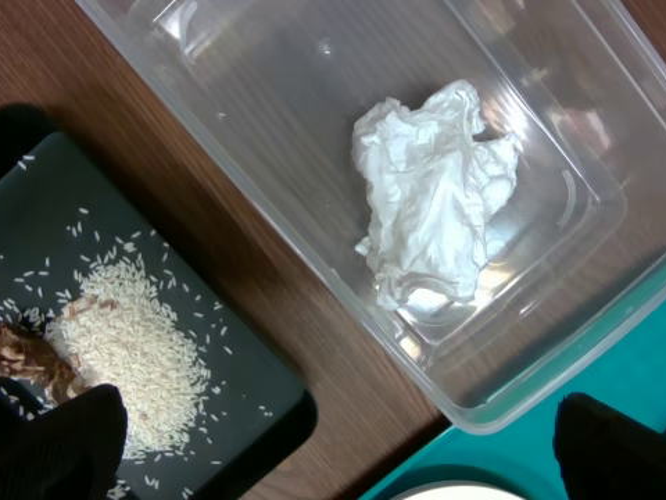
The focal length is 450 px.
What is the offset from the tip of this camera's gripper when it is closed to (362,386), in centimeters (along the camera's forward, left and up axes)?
(23.0, -2.1, -6.5)

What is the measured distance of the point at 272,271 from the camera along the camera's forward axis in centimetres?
31.5

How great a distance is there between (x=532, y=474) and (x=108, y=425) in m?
0.337

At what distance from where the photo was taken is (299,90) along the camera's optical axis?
301 mm

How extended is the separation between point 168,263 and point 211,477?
158 millimetres

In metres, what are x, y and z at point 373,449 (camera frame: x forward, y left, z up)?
(0.330, -0.030, -0.147)

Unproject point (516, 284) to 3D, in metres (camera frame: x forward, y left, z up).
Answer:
(0.318, -0.131, -0.024)

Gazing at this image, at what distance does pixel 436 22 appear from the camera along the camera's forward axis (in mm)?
299

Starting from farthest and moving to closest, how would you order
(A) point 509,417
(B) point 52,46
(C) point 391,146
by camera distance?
(B) point 52,46 > (C) point 391,146 > (A) point 509,417

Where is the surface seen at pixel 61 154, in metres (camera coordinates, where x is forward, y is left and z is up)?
(0.300, 0.179, 0.063)

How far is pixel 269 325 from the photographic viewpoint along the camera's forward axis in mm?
319

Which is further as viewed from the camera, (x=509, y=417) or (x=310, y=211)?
(x=310, y=211)

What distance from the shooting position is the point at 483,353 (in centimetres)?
32.5

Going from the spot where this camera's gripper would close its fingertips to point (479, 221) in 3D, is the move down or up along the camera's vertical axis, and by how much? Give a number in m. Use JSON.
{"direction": "up", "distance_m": 0.051}

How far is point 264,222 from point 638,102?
229 mm

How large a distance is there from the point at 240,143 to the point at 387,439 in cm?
23.5

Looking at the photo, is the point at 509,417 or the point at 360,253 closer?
the point at 509,417

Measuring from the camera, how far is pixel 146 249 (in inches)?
12.10

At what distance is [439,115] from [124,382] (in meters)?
0.271

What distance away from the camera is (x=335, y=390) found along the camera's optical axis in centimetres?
32.5

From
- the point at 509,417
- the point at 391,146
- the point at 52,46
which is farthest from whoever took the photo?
the point at 52,46

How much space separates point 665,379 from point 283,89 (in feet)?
1.141

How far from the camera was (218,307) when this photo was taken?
0.313m

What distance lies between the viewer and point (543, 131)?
30.7cm

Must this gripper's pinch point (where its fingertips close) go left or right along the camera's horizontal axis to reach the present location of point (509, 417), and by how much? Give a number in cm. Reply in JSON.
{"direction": "right", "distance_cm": 8.6}

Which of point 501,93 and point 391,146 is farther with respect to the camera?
point 501,93

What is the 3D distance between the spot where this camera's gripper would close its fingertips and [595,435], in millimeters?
49
